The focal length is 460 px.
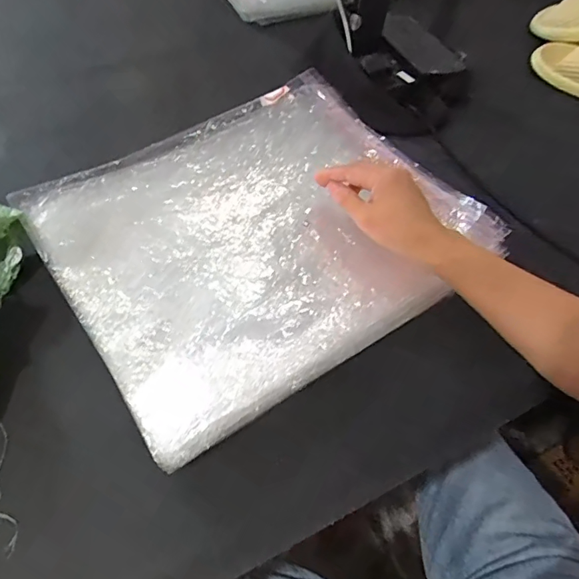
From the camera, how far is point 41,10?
0.713m

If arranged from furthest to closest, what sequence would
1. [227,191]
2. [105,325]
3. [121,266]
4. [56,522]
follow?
1. [227,191]
2. [121,266]
3. [105,325]
4. [56,522]

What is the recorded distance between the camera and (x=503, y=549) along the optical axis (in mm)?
554

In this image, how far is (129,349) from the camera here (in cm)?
38.8

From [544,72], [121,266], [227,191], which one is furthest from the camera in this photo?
[544,72]

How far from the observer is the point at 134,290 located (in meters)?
0.427

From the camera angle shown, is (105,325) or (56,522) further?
(105,325)

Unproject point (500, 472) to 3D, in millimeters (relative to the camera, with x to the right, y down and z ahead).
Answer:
(274, 239, 627)

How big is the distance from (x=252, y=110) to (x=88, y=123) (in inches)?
8.74

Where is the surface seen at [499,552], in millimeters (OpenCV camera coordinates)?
(240, 302, 553)

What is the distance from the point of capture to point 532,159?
70.1cm

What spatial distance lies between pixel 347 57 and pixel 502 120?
0.791 feet

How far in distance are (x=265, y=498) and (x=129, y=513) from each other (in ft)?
0.331

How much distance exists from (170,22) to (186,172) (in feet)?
1.992

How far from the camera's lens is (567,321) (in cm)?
40.6

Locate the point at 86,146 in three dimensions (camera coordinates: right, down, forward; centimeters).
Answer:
(-25.5, -17.9, 56.3)

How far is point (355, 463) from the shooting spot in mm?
379

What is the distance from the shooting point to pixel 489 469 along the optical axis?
24.69 inches

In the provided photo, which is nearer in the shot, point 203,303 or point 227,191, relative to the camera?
point 203,303

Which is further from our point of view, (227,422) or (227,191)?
(227,191)

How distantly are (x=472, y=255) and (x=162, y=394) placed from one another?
29.2 centimetres

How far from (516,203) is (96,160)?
0.645 metres

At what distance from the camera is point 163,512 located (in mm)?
335
